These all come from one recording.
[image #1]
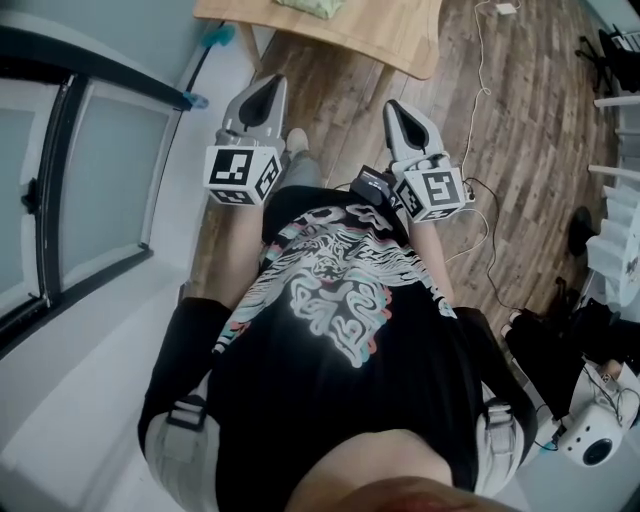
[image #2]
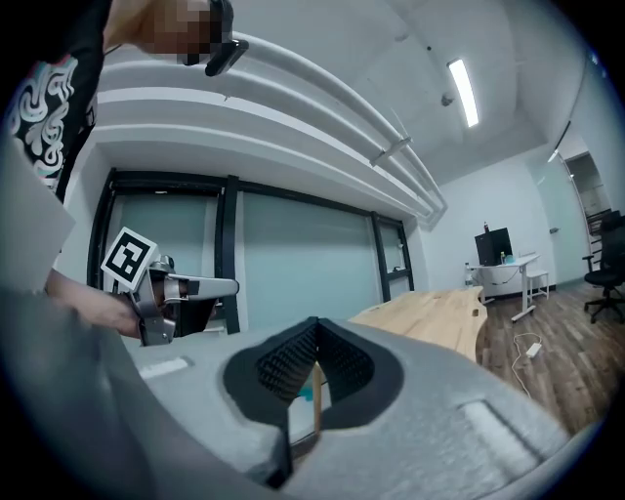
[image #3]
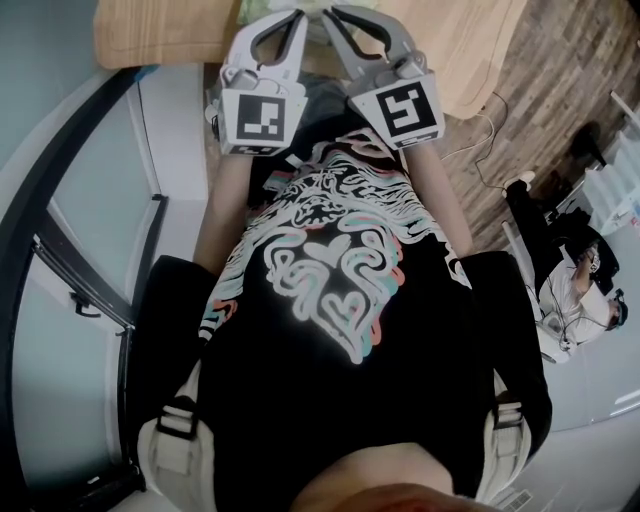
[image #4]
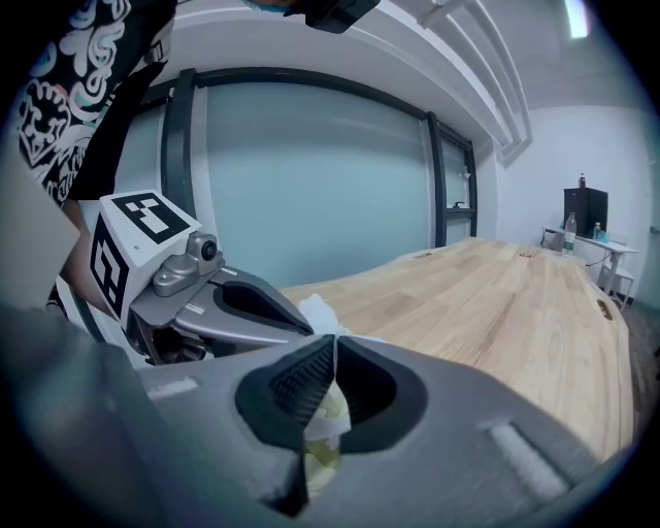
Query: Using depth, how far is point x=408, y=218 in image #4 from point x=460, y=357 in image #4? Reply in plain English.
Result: Best guess: 1142 mm.
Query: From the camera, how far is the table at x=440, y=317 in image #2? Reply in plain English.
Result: I'd estimate 603 mm.
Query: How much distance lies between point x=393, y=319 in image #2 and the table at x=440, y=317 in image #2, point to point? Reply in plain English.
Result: Somewhere around 271 mm.
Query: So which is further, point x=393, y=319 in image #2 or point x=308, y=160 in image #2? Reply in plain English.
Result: point x=308, y=160 in image #2
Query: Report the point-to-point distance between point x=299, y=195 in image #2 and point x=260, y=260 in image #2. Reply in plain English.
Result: approx 664 mm
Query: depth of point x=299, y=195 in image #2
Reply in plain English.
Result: It's about 1304 mm away.
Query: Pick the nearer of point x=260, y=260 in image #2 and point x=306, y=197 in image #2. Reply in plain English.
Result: It's point x=260, y=260 in image #2.
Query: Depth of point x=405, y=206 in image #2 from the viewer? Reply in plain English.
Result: Close to 2080 mm.
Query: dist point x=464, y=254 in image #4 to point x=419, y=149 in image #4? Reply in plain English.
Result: Approximately 996 mm.
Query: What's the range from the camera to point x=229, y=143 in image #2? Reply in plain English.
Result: Its depth is about 719 mm.
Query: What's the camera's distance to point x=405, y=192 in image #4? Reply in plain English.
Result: Point x=405, y=192 in image #4 sits about 1064 mm away.
